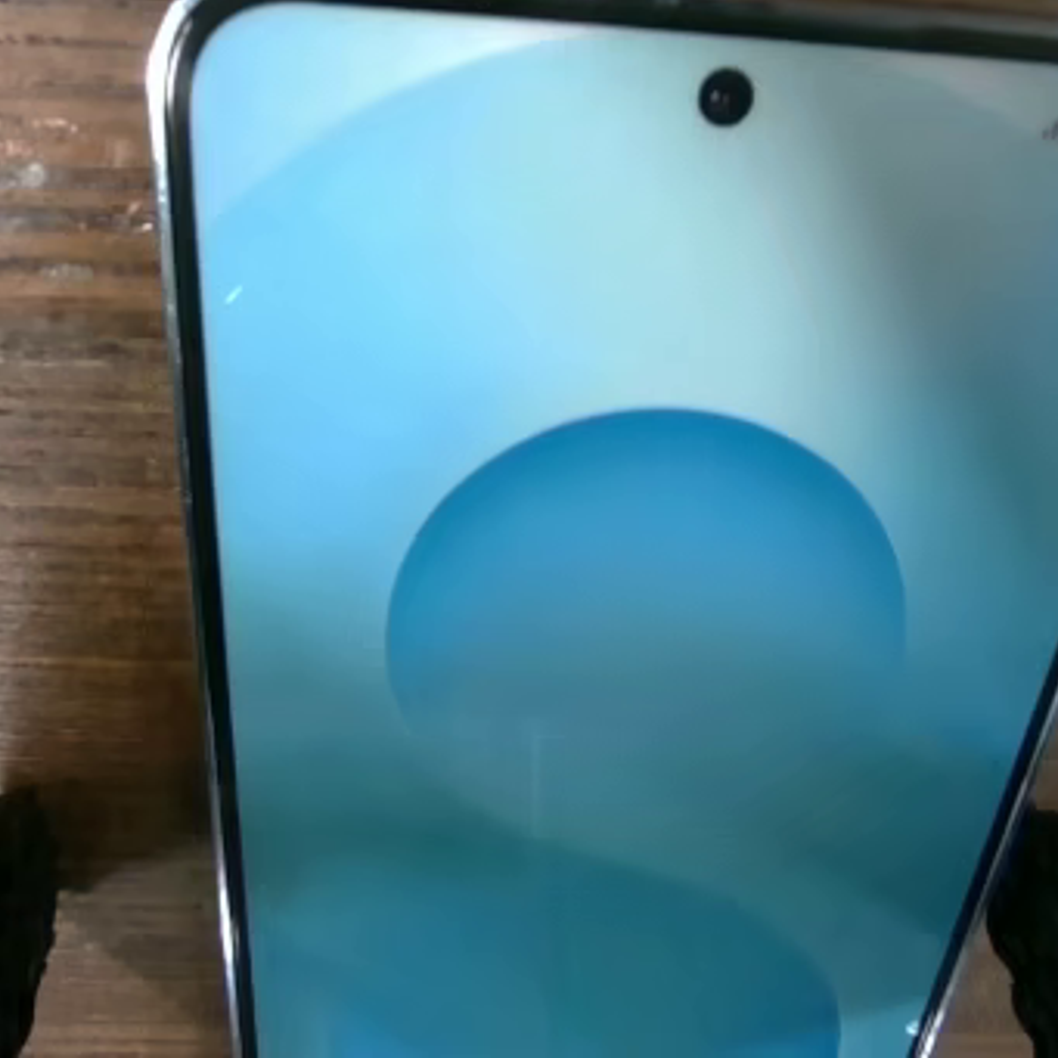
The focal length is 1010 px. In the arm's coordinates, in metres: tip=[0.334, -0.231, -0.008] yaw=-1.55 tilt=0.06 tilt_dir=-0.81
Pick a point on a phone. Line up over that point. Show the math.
Phone: at (696, 293)
Spot straight below the gripper: (532, 858)
Offset right in the image ≈ 0.010 m
Offset up in the image ≈ 0.055 m
Image right, in the arm's axes = (cos(yaw), sin(yaw)) = (cos(-1.55), sin(-1.55)) = (0.021, -1.000)
Image up, in the arm's axes = (-sin(yaw), cos(yaw)) = (1.000, 0.021)
Move = offset right × image right + offset up × image up = 0.010 × (0.021, -1.000) + 0.055 × (1.000, 0.021) = (0.055, -0.009) m
Target = tip + move = (0.334, -0.231) + (0.055, -0.009) = (0.389, -0.240) m
Distance to move = √(0.055² + (-0.009)²) = 0.056 m
Lined up to begin with (within 0.02 m)? 0.056 ≥ 0.02, so no
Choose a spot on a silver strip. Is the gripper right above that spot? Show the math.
Silver strip: at (867, 20)
Spot straight below the gripper: (532, 858)
Offset right in the image ≈ 0.020 m
Offset up in the image ≈ 0.072 m
Image right, in the arm's axes = (cos(yaw), sin(yaw)) = (cos(-1.55), sin(-1.55)) = (0.021, -1.000)
Image up, in the arm's axes = (-sin(yaw), cos(yaw)) = (1.000, 0.021)
Move = offset right × image right + offset up × image up = 0.020 × (0.021, -1.000) + 0.072 × (1.000, 0.021) = (0.072, -0.018) m
Target = tip + move = (0.334, -0.231) + (0.072, -0.018) = (0.406, -0.249) m
Distance to move = √(0.072² + (-0.018)²) = 0.074 m
Lined up (within 0.02 m)? 0.074 ≥ 0.02, so no
